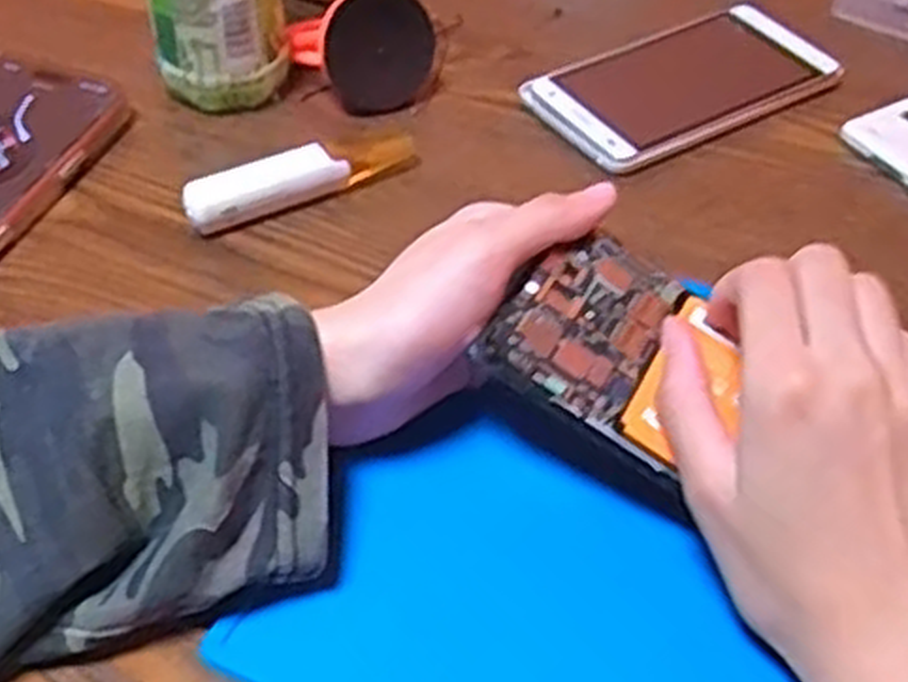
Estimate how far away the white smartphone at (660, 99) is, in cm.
53.0
